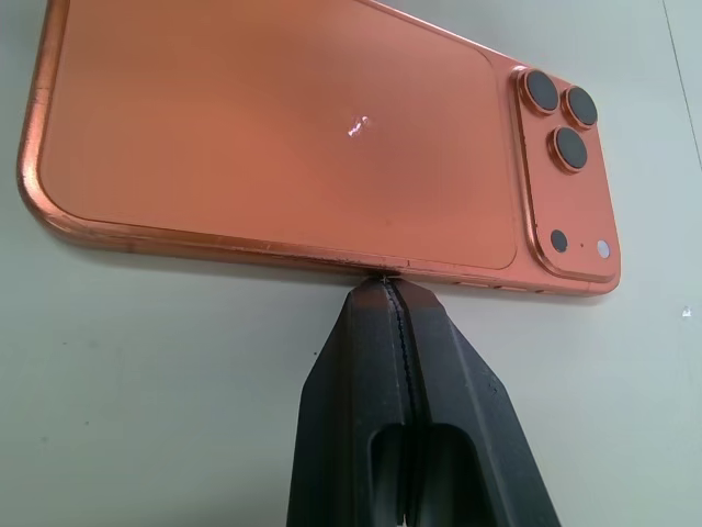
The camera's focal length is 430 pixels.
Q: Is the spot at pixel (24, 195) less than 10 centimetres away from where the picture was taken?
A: yes
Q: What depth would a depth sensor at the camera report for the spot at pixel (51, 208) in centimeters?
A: 7.3 centimetres
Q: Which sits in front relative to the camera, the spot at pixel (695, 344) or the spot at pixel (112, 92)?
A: the spot at pixel (112, 92)
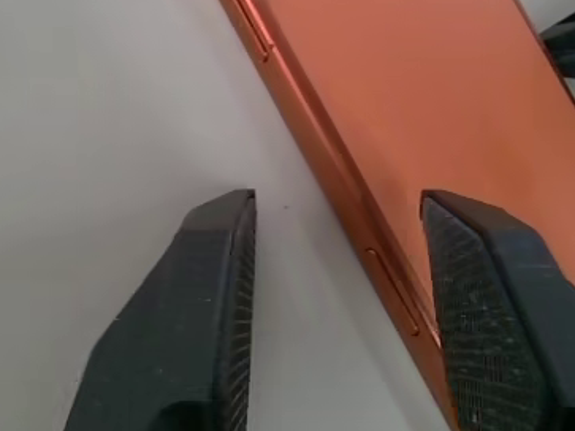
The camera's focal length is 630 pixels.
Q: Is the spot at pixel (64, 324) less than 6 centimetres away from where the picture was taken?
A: no
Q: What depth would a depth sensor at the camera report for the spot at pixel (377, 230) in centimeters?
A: 11.0 centimetres
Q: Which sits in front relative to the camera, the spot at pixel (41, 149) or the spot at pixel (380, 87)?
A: the spot at pixel (41, 149)
